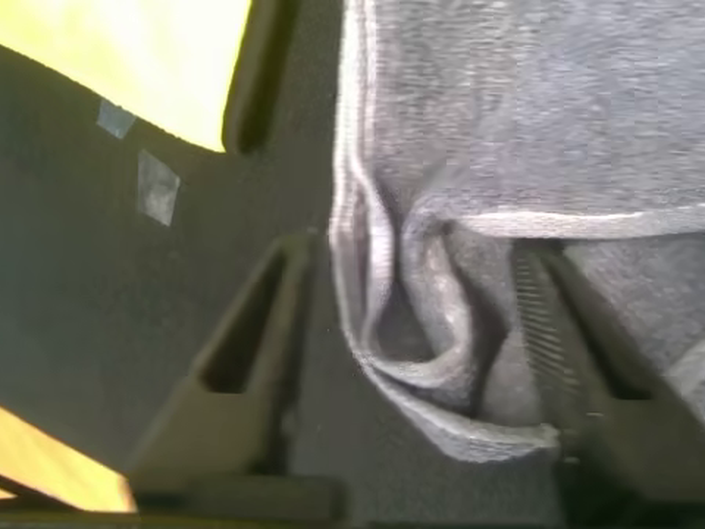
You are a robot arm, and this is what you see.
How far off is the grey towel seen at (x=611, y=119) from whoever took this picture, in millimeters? 114 mm
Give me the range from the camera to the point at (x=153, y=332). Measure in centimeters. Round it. 23 cm
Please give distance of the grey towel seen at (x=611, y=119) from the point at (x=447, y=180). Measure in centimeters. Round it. 4 cm
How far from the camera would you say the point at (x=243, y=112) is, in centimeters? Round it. 18 cm
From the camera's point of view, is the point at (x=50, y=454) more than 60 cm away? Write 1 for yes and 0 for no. 0
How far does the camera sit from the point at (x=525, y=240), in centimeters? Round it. 13 cm
